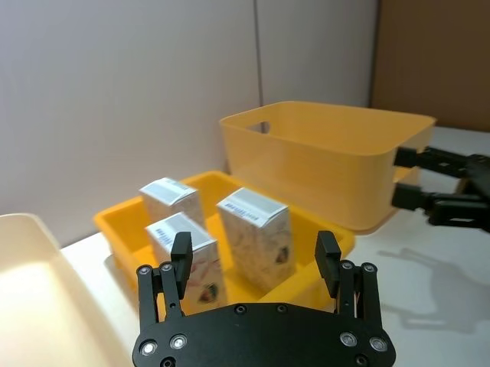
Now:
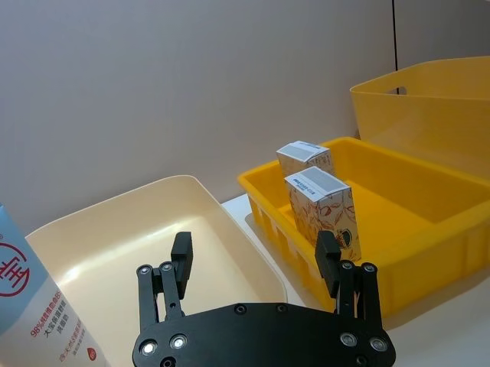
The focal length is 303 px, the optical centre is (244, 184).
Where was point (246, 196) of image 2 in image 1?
[106, 231]
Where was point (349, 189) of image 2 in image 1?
[214, 243]
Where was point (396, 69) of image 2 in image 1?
[260, 103]
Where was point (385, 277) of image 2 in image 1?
hidden
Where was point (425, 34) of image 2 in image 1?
[283, 77]
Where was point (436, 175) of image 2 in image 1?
[294, 217]
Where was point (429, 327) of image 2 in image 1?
out of view
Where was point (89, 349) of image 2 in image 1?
out of view
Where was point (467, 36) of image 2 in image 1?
[314, 83]
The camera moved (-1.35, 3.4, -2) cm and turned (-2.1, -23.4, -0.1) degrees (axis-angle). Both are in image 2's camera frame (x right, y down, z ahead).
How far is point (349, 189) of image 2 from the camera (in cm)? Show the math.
Match in image 1: (214, 243)
Lens distortion: small
With the camera's turn undone = (214, 243) rotated by (2.1, 23.4, 0.1) degrees = (341, 234)
Parallax in y = 234 - 189 = 45 px
Pixels from centre = 234 - 184 = 50 px
Depth = (focal length * move down - pixels from centre * move ahead) / parallax = (303 * 3.4 - 50 * (-2)) / 45 = (1030.2 - (-100)) / 45 = 1130.2 / 45 = 25.1 cm
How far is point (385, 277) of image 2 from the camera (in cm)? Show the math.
Match in image 1: hidden, so can't triangulate
Estimated depth ~ 22.4 cm
